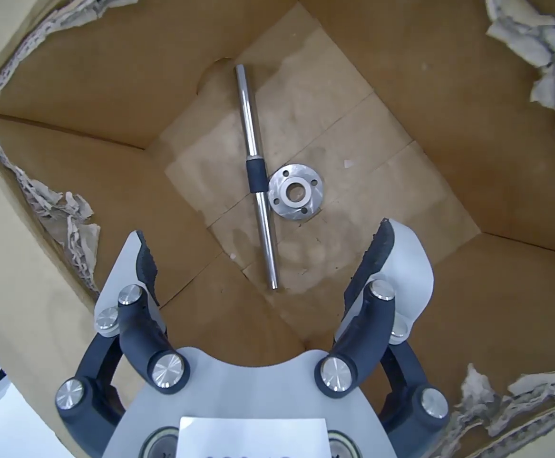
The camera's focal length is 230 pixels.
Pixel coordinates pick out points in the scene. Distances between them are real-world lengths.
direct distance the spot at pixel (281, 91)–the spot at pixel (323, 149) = 0.078m.
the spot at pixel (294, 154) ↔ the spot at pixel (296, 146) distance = 0.009m.
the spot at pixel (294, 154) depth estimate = 0.247m.
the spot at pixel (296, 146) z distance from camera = 0.246m.
